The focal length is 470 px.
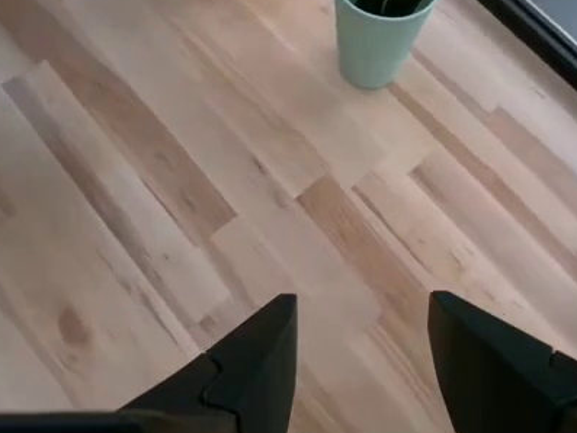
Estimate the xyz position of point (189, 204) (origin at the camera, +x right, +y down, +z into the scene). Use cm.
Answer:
(-8.1, -1.0, 39.9)

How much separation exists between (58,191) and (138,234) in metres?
0.08

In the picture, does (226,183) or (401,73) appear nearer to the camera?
(226,183)

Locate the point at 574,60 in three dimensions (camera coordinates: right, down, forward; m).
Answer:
(0.269, -0.147, 0.422)

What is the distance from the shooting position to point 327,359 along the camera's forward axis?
35.7cm

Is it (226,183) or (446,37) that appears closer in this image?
(226,183)

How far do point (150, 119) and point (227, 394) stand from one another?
1.296ft

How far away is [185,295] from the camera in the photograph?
0.37 m

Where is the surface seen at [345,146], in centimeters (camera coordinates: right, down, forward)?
(5.1, -6.2, 41.4)

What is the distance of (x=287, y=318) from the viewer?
0.09 m

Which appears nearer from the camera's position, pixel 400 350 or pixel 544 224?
pixel 400 350

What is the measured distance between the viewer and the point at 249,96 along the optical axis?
43.0 centimetres

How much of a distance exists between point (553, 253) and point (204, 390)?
1.296ft

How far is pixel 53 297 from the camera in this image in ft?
1.23

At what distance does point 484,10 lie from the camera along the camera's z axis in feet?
1.50

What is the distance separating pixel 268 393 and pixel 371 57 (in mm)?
351

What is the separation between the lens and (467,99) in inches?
16.78

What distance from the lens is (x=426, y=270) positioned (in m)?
0.38

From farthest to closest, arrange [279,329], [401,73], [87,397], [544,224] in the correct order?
[401,73]
[544,224]
[87,397]
[279,329]

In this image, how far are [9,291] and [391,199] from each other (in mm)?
314

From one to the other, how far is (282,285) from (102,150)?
0.638ft

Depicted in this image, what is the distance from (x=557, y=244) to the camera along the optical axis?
0.38m

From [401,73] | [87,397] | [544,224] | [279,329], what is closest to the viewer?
[279,329]
